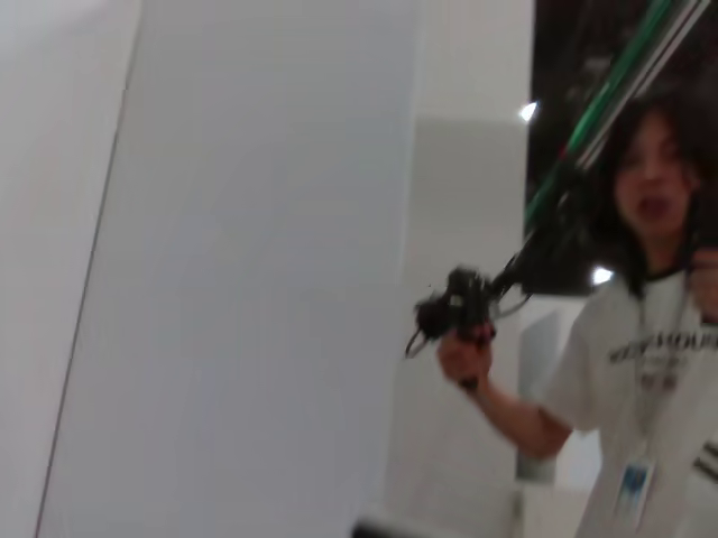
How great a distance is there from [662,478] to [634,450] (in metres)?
0.063

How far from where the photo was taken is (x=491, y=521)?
68.38 inches

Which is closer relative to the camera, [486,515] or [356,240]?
[356,240]

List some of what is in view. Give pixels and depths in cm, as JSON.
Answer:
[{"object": "person", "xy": [646, 337], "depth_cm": 102.8}]

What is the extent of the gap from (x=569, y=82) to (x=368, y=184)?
15.836ft

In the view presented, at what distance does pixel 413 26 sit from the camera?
3.293 feet

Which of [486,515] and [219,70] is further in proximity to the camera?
[486,515]

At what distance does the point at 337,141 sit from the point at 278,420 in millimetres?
383

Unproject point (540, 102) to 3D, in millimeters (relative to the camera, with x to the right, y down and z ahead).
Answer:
(1533, -1387, 5608)

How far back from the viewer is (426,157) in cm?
205.7

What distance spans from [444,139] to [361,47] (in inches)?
44.34

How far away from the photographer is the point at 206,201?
0.903 m

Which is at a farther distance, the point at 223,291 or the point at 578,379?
the point at 578,379

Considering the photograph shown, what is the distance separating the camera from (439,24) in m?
2.184

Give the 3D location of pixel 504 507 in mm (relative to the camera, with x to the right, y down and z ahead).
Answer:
(385, 596, 1744)

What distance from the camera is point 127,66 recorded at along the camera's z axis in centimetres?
94.9

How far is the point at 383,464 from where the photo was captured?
80.0cm

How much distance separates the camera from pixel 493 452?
1784mm
